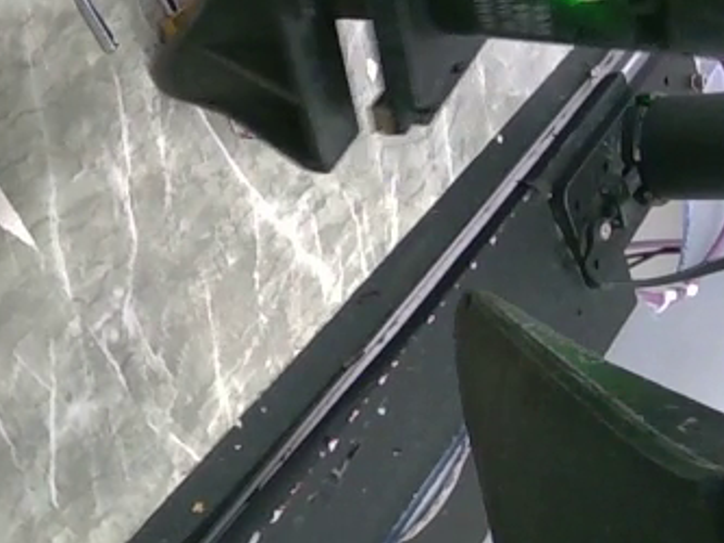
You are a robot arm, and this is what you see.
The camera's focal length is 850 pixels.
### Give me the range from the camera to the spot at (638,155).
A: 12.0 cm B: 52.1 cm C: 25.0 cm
B: 52.1 cm

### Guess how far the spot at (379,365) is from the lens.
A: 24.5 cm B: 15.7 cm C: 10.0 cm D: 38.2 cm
D: 38.2 cm

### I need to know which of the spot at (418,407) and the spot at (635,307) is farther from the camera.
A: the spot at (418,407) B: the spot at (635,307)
B: the spot at (635,307)

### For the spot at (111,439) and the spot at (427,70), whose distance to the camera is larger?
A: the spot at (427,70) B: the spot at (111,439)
B: the spot at (111,439)

